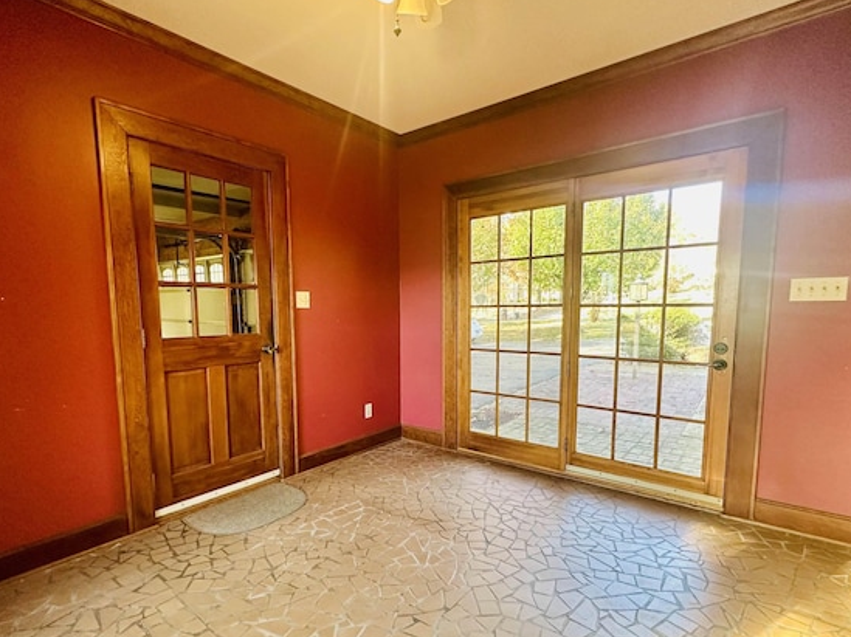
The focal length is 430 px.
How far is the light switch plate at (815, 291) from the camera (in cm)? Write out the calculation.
Opposite edges: (789, 290), (848, 289)
True span ~ 30.4 cm
Span in the image = sqrt((848 - 789)**2 + (290 - 289)**2) = 59 px
Distance = focal length * true span / span in the image = 430 * 30.4 / 59 = 221.6 cm
